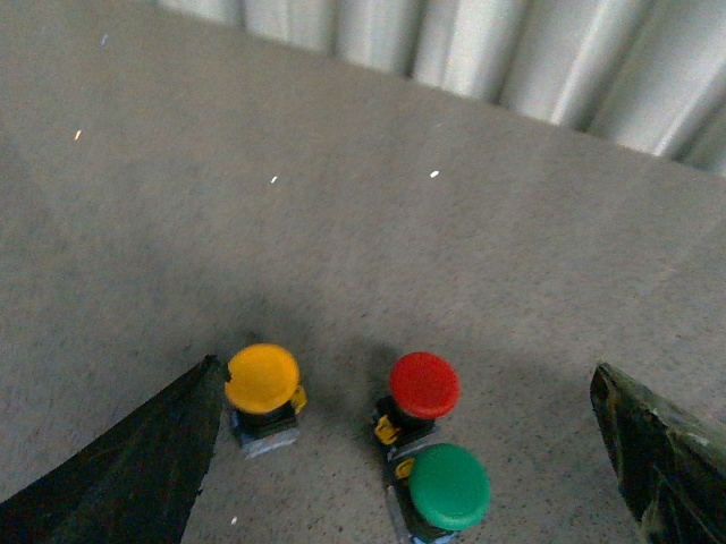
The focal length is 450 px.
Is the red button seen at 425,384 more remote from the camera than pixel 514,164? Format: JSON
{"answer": false}
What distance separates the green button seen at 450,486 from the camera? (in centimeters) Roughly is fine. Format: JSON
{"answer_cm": 20}
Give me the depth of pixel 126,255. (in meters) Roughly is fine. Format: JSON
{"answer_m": 0.36}
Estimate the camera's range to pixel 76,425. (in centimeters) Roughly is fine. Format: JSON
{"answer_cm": 27}
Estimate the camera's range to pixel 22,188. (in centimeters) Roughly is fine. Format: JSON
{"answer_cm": 40}
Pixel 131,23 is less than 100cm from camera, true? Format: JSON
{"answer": true}
